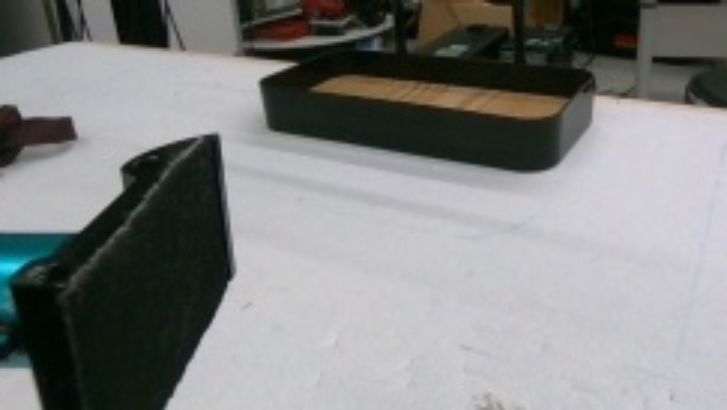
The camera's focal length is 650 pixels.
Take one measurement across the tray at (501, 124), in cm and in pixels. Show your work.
True size ≈ 20.0 cm
Edge pixels: (260, 92), (588, 123)
Size in the image = √((588 − 260)² + (123 − 92)²) = 329 px
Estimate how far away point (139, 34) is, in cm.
122.7
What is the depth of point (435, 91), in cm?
44.5
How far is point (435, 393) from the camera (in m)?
0.198
